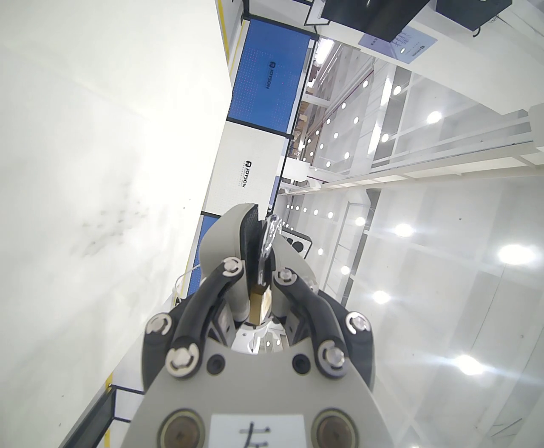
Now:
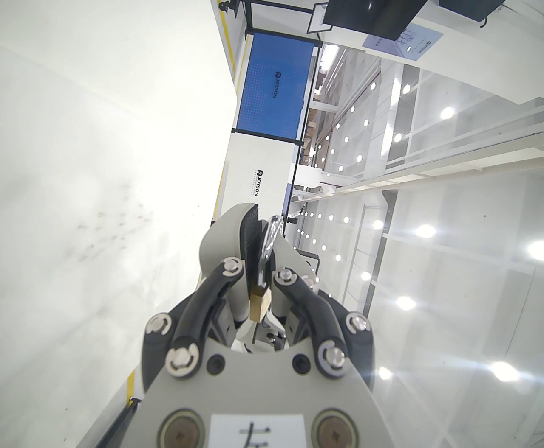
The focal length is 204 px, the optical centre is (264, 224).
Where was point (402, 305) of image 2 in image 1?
[377, 299]
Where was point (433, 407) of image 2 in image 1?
[402, 395]
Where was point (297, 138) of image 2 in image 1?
[288, 131]
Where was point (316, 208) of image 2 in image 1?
[302, 202]
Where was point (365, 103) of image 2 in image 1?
[356, 100]
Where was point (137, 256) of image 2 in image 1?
[131, 250]
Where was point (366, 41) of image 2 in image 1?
[361, 40]
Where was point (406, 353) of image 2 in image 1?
[378, 343]
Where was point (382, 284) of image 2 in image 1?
[360, 278]
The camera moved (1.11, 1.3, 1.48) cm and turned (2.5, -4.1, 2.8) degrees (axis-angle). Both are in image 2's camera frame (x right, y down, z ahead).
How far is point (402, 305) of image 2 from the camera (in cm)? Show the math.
Same point in image 1: (377, 299)
Lens distortion: small
Without the rotation = (377, 299) rotated by (-2.5, 4.1, -2.8) degrees = (403, 307)
Parallax in y = 307 - 305 = 2 px, too small to triangulate
Depth by eye ≈ 601.0 cm
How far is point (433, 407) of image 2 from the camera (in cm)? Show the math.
Same point in image 1: (402, 395)
Lens distortion: too large to triangulate
Depth by eye ≈ 469.1 cm
